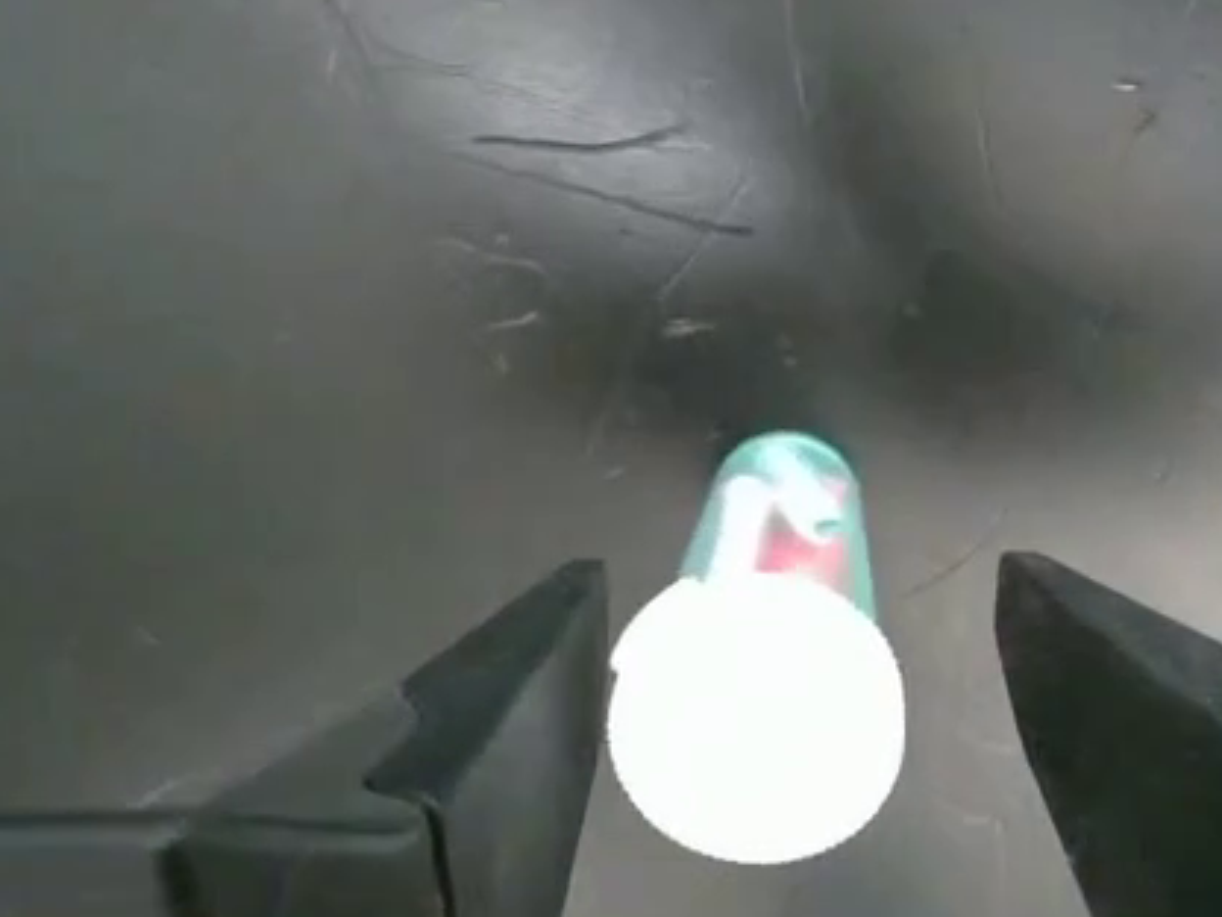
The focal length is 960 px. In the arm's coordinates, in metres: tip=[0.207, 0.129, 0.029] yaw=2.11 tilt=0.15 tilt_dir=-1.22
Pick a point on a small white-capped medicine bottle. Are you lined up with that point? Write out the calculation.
Small white-capped medicine bottle: pixel (759, 692)
Spot straight below the gripper: (825, 604)
Gap right in the image ≈ -0.005 m
Gap up in the image ≈ -0.001 m
Image right, in the arm's axes = (cos(yaw), sin(yaw)) = (cos(2.11), sin(2.11)) = (-0.513, 0.858)
Image up, in the arm's axes = (-sin(yaw), cos(yaw)) = (-0.858, -0.513)
Move = gap right × image right + gap up × image up = -0.005 × (-0.513, 0.858) + (-0.001) × (-0.858, -0.513) = (0.003, -0.004) m
Goal = tip + move = (0.207, 0.129) + (0.003, -0.004) = (0.210, 0.125) m
Length of the move = √(0.003² + (-0.004)²) = 0.005 m
Lined up (within 0.02 m)? 0.005 < 0.02, so yes
